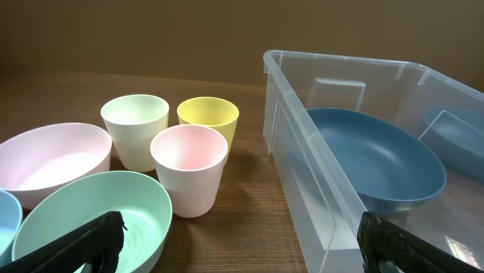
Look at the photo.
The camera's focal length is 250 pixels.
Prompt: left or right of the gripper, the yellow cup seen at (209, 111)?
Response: The yellow cup seen at (209, 111)? left.

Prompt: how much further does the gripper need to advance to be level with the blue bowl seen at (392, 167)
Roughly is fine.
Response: The blue bowl seen at (392, 167) is 22 cm ahead.

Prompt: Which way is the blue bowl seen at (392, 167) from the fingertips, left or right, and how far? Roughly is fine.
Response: Should be 21 cm to the right.

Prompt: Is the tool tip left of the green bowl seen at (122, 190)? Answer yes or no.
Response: no

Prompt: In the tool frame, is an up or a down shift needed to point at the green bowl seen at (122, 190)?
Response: In the gripper frame, pointing straight at the green bowl seen at (122, 190) requires the gripper to move down.

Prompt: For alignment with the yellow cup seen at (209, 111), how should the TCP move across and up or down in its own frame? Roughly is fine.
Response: In gripper coordinates, pointing the fingers straight at the yellow cup seen at (209, 111) calls for a shift of 5 cm to the left and 5 cm down.

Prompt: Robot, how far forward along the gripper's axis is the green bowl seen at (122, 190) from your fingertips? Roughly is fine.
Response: Roughly 14 cm ahead of the tips.

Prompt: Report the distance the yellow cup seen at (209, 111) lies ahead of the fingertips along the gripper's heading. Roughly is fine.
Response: About 25 cm.

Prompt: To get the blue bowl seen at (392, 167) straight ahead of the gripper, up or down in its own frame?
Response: For pointing at the blue bowl seen at (392, 167), the required vertical shift in the gripper's frame is down.

